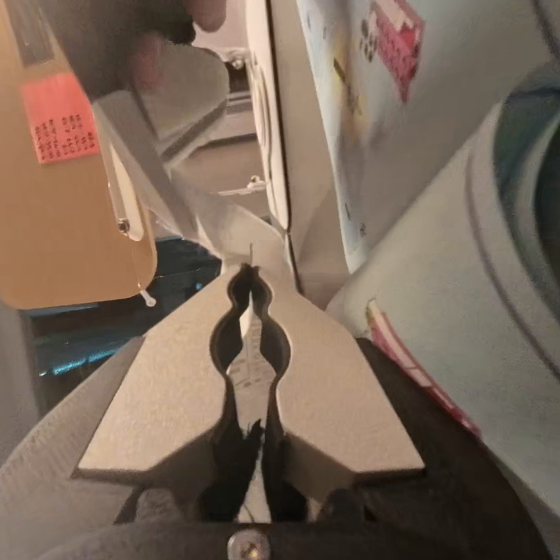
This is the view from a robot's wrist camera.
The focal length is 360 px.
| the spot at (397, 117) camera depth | 116 mm |
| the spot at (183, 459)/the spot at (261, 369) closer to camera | the spot at (183, 459) |
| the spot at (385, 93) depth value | 122 mm |
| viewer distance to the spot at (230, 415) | 72 mm |
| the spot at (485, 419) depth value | 62 mm |
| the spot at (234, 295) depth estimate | 114 mm |
